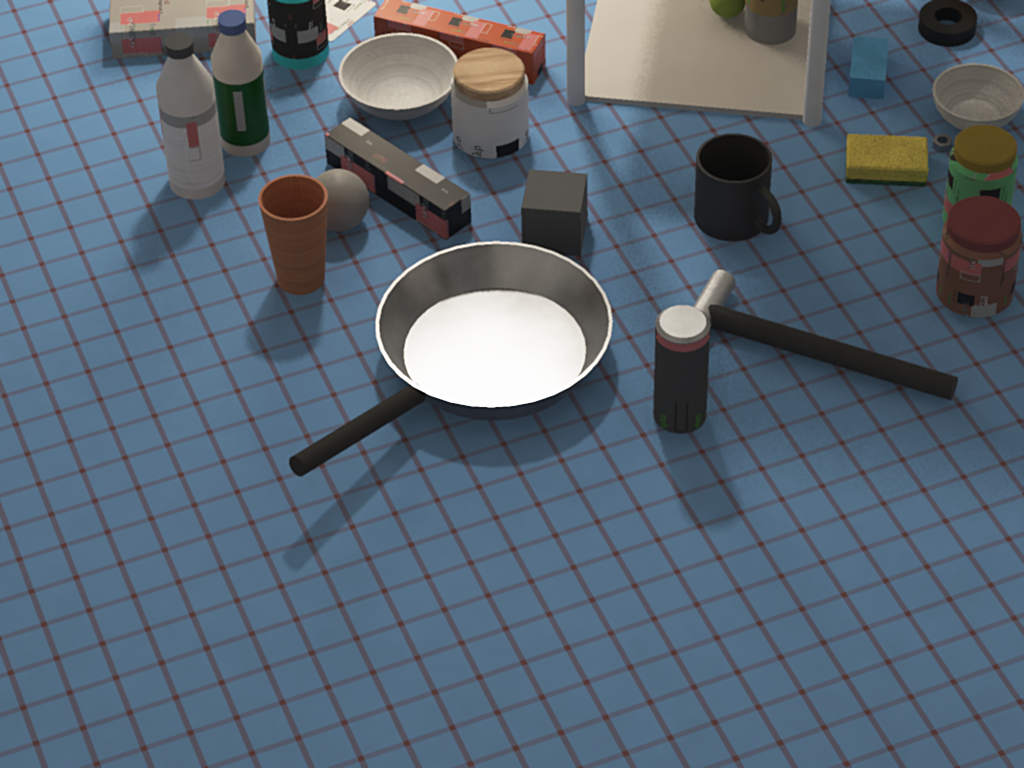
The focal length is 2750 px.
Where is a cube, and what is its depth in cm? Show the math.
Position in the image: (555, 211)
Endpoints: (551, 250), (557, 171)
Size in pixels = sqrt((557 - 551)^2 + (250 - 171)^2) = 79 px
Physical size ≈ 8.4 cm
Distance = focal length * physical size / size in pixels = 2750 * 8.4 / 79 = 292.4 cm
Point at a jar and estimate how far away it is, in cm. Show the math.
Position in the image: (979, 257)
Endpoints: (972, 316), (987, 196)
Size in pixels = sqrt((987 - 972)^2 + (316 - 196)^2) = 121 px
Physical size ≈ 12.4 cm
Distance = focal length * physical size / size in pixels = 2750 * 12.4 / 121 = 281.8 cm
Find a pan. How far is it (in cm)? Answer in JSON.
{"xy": [481, 338], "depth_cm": 282.4}
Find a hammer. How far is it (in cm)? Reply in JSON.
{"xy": [816, 343], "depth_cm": 278.1}
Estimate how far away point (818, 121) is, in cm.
305.3
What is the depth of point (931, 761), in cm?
244.1
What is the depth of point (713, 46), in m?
3.148
